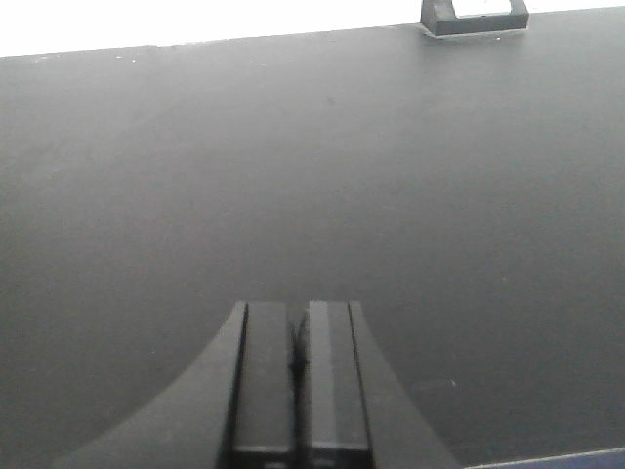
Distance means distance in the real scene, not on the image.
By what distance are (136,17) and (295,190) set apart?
2.010 feet

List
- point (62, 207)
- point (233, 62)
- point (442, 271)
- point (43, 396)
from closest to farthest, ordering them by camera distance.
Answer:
point (43, 396), point (442, 271), point (62, 207), point (233, 62)

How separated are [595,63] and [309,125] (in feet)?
1.286

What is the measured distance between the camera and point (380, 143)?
48.2cm

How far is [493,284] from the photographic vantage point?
1.008ft

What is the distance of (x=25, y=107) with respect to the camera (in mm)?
631

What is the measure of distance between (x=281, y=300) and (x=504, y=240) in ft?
0.539

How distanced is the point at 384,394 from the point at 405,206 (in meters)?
0.315

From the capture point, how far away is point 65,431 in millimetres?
240

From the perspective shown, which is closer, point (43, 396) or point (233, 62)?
point (43, 396)

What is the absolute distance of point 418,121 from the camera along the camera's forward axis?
1.683ft

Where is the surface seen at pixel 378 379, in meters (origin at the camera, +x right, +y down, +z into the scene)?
(0.014, 0.030, 0.086)

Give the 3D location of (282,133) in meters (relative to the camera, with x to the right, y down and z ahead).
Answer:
(-0.020, -0.086, 0.519)

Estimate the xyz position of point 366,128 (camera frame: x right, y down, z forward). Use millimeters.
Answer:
(69, -89, 510)

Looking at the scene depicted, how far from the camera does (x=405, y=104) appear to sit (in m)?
0.553

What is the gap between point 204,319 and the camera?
0.299 metres

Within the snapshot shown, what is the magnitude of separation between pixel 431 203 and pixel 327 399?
0.325 m

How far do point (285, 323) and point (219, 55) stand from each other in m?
0.748

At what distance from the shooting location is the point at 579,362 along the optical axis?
0.834 feet

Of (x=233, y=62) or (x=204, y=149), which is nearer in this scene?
(x=204, y=149)

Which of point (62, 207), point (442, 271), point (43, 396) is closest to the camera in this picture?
point (43, 396)

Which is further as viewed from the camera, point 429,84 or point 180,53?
point 180,53

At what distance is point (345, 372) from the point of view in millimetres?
89
